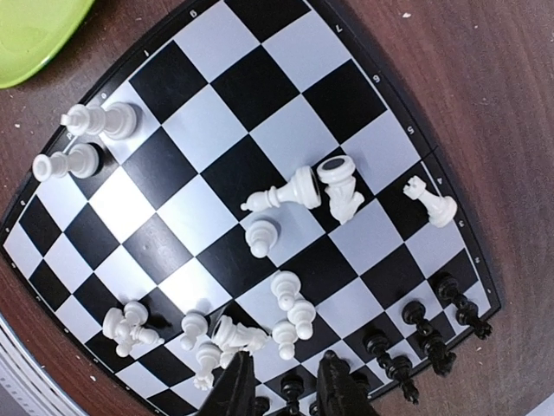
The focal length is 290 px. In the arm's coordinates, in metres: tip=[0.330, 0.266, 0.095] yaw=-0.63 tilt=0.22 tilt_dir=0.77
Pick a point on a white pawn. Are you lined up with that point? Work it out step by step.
White pawn: at (300, 315)
Going straight down, the gripper lands at: (281, 291)
Gap right in the image ≈ 0.011 m
Gap up in the image ≈ -0.017 m
Image right, in the arm's axes = (cos(yaw), sin(yaw)) = (cos(-0.63), sin(-0.63)) = (0.808, -0.589)
Image up, in the arm's axes = (-sin(yaw), cos(yaw)) = (0.589, 0.808)
Move = gap right × image right + gap up × image up = 0.011 × (0.808, -0.589) + (-0.017) × (0.589, 0.808) = (-0.001, -0.020) m
New position = tip + move = (0.330, 0.266) + (-0.001, -0.020) = (0.329, 0.246) m
Distance to move = √((-0.001)² + (-0.020)²) = 0.02002 m
Lined up (within 0.02 m)? 0.02002 ≥ 0.02, so no
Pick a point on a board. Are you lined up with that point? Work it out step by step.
Board: at (247, 91)
Going straight down, the gripper lands at: (281, 291)
Gap right in the image ≈ -0.014 m
Gap up in the image ≈ 0.100 m
Image right, in the arm's axes = (cos(yaw), sin(yaw)) = (cos(-0.63), sin(-0.63)) = (0.808, -0.589)
Image up, in the arm's axes = (-sin(yaw), cos(yaw)) = (0.589, 0.808)
Move = gap right × image right + gap up × image up = -0.014 × (0.808, -0.589) + 0.100 × (0.589, 0.808) = (0.048, 0.089) m
New position = tip + move = (0.330, 0.266) + (0.048, 0.089) = (0.378, 0.355) m
Distance to move = √(0.048² + 0.089²) = 0.101 m
Lined up (within 0.02 m)? 0.101 ≥ 0.02, so no
